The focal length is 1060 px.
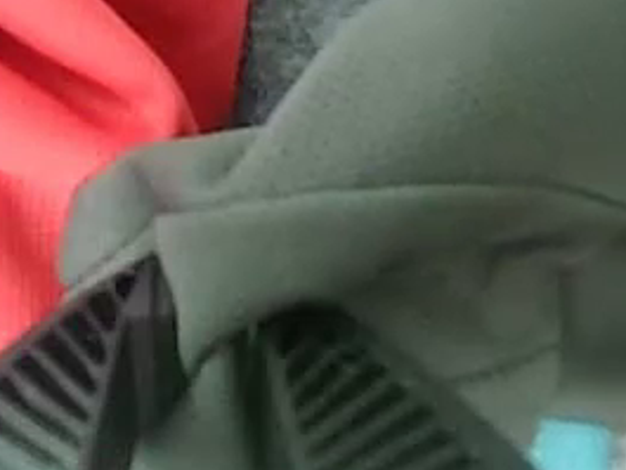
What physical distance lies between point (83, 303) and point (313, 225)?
2.7cm

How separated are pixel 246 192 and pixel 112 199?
1.6cm

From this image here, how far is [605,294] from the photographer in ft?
0.492

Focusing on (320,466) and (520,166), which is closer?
(320,466)

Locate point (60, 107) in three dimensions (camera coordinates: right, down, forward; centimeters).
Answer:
(-3.0, -1.5, 12.5)

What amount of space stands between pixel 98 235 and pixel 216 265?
0.017 m

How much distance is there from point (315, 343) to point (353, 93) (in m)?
0.030

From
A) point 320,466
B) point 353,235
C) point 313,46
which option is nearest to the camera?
point 320,466

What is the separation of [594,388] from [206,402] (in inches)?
2.30

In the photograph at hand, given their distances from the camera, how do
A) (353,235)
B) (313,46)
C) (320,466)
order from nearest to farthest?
(320,466) → (353,235) → (313,46)

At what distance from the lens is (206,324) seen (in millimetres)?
121

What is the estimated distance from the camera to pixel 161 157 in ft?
0.413

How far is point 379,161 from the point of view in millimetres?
126

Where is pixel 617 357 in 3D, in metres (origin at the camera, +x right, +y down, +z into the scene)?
(0.042, 0.017, 0.152)

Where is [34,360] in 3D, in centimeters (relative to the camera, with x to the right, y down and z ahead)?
(-2.8, 1.3, 10.8)

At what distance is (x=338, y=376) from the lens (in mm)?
111

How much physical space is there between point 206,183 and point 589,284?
0.187 feet

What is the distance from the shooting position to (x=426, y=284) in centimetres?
13.5

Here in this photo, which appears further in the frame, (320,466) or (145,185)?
(145,185)

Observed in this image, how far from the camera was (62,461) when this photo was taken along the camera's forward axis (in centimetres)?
9.4

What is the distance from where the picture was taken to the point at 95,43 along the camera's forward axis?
12.5 centimetres

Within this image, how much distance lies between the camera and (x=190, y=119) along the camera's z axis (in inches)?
5.02

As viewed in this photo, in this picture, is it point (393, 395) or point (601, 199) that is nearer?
point (393, 395)
